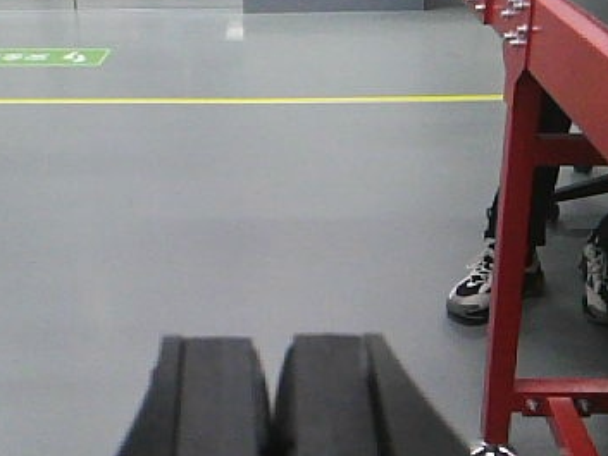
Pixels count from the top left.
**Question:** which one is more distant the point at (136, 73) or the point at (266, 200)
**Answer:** point at (136, 73)

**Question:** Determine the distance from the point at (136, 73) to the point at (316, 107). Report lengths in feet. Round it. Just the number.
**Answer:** 3

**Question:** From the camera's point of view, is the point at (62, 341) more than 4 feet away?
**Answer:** Yes

